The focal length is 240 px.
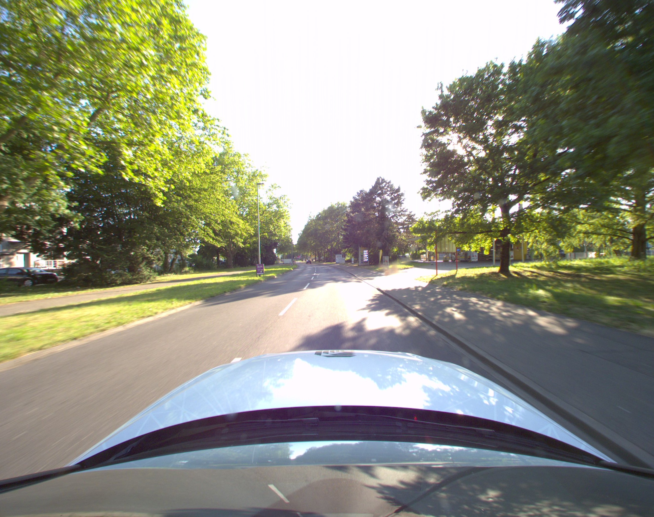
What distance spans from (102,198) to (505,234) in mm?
27481

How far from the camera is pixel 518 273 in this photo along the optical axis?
1486 centimetres

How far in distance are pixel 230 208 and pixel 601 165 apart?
1241 inches

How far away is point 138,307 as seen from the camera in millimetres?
7625

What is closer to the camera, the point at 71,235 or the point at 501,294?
the point at 501,294

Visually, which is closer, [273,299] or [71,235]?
[273,299]

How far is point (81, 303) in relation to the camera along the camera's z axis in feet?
28.3

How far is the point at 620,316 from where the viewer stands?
489 cm

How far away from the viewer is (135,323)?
6.44 meters

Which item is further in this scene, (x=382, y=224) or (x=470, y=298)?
(x=382, y=224)

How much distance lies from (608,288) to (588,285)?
0.77 metres

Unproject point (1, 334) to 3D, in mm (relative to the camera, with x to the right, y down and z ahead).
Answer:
(-6600, 1529, 4887)

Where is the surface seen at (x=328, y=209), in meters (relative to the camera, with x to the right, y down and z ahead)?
(-0.86, -13.92, 73.07)

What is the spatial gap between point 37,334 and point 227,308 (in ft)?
13.1

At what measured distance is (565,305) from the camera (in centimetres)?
611

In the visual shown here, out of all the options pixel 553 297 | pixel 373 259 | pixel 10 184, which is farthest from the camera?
pixel 373 259

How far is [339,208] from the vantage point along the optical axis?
73791 millimetres

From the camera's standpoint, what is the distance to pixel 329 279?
18.7 m

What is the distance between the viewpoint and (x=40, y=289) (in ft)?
48.3

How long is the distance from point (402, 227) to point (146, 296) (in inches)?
1217

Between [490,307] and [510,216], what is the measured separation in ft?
28.5

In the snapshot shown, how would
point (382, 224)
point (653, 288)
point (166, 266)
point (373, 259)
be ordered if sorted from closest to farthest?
point (653, 288), point (166, 266), point (382, 224), point (373, 259)

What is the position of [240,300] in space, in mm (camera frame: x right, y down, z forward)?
(-3616, 1691, 9673)
